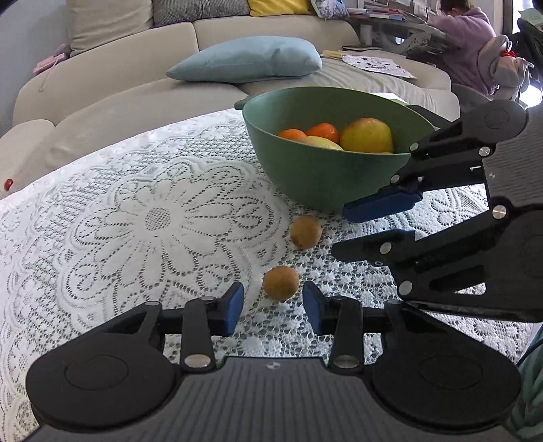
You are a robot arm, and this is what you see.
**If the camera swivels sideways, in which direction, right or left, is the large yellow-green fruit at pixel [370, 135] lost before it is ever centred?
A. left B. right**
A

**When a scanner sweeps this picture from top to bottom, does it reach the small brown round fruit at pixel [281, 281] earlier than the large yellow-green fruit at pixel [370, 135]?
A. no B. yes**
A

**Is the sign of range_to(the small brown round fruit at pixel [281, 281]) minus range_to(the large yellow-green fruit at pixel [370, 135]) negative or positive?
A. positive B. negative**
B

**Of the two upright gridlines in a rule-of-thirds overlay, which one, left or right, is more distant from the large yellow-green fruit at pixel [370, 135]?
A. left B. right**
A

